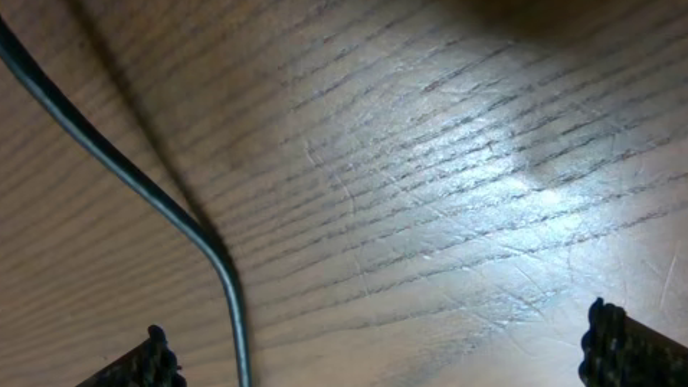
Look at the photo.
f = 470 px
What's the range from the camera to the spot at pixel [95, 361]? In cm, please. 19 cm
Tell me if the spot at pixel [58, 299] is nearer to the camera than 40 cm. yes
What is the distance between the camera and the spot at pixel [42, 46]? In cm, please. 11 cm
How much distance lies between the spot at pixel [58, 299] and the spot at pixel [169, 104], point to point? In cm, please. 10 cm
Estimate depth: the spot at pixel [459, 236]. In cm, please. 13 cm
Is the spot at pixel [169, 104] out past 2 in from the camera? yes
